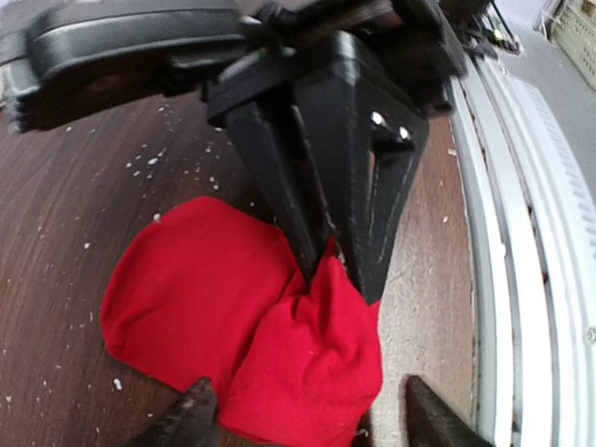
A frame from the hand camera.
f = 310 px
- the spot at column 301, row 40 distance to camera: 90 mm.
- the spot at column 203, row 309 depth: 116 mm.
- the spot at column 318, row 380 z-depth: 80 mm.
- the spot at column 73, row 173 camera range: 156 mm.
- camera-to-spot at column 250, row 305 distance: 119 mm.
